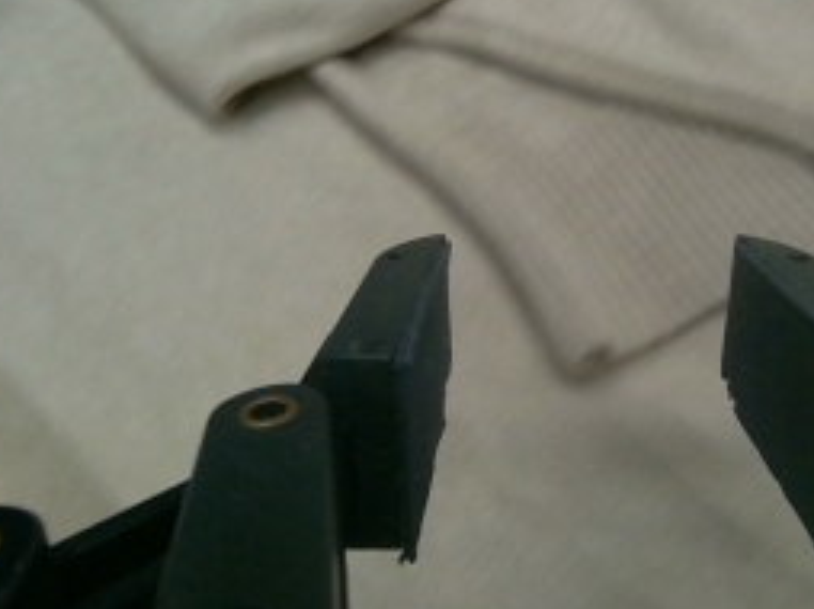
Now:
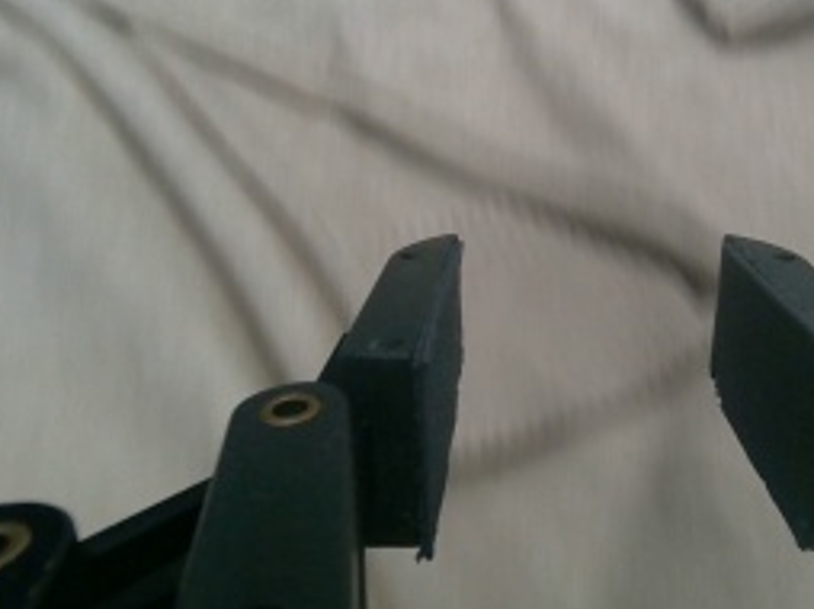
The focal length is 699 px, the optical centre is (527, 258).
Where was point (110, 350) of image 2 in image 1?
[34, 471]
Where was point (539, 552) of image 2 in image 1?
out of view
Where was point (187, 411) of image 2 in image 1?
hidden
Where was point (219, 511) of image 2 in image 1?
on the gripper
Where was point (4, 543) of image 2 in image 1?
on the gripper
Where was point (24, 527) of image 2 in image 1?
on the gripper
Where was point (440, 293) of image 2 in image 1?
on the gripper
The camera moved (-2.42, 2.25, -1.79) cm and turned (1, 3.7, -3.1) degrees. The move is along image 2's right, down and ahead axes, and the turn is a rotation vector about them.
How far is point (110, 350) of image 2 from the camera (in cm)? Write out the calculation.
Same point in image 1: (34, 471)
Lens distortion: small
Without the rotation = (34, 471) rotated by (-1, -3.7, 3.1) degrees = (-52, 466)
Shift in x = -52 - 110 = -162 px
Pixels from centre = -52 - 527 = -579 px
Depth = (focal length × move right - pixels from centre × move ahead) / shift = (699 × (-2.42) - (-579) × (-1.79)) / (-162) = (-1691.58 - 1036.41) / (-162) = -2727.99 / (-162) = 16.8 cm
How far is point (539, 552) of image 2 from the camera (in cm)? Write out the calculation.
Same point in image 1: out of view, so can't triangulate
Depth by eye ≈ 13.9 cm
